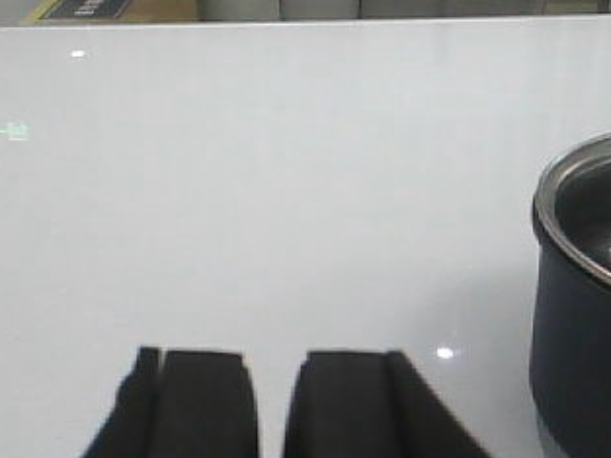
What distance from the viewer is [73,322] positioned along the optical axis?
1.519ft

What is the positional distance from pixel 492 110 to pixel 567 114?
5.2 centimetres

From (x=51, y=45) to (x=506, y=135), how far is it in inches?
16.96

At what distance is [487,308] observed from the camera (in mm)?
473

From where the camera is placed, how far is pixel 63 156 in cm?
64.0

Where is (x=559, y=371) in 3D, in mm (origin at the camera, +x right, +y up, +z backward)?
(94, -52, -361)

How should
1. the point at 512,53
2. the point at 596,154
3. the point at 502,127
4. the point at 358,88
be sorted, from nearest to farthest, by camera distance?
the point at 596,154 → the point at 502,127 → the point at 358,88 → the point at 512,53

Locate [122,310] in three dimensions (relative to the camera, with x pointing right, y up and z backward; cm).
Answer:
(-9.1, -4.0, -47.2)

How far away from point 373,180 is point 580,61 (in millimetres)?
293

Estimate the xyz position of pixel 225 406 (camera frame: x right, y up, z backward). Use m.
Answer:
(-0.009, -0.019, -0.104)

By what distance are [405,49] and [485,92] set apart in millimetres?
119

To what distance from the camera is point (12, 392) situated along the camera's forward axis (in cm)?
41.5

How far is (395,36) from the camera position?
0.868 m

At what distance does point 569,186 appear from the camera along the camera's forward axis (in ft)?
1.306

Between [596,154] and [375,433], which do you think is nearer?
[375,433]

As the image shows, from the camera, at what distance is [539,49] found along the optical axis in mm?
829

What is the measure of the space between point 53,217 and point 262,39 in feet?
1.204

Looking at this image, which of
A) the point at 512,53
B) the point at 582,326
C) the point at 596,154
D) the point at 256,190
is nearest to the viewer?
the point at 582,326

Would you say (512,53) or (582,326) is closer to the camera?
(582,326)

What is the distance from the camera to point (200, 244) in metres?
0.531

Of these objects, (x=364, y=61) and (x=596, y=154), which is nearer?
(x=596, y=154)

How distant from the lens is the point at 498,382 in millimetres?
421

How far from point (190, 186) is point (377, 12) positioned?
2.908 feet
